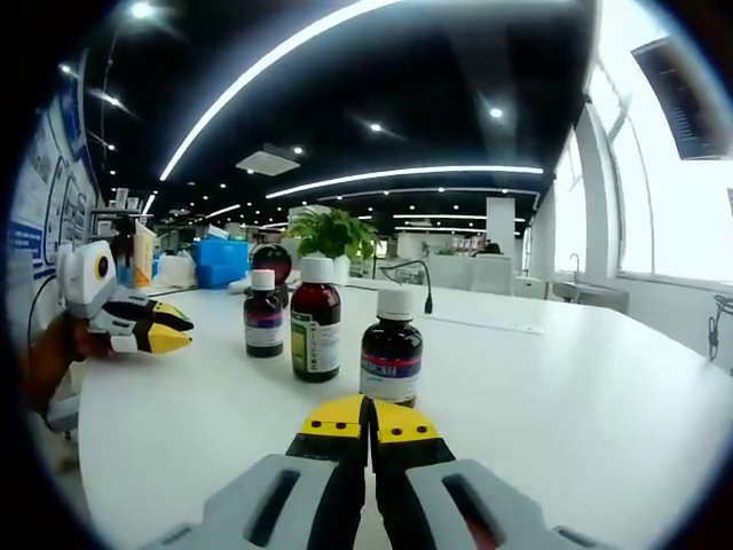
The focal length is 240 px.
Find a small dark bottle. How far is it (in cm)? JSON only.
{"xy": [391, 343], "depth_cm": 16.7}
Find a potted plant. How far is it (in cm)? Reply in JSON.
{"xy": [332, 234], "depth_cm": 91.1}
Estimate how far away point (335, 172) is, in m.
4.45
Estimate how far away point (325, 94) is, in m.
2.24
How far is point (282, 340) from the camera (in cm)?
27.2
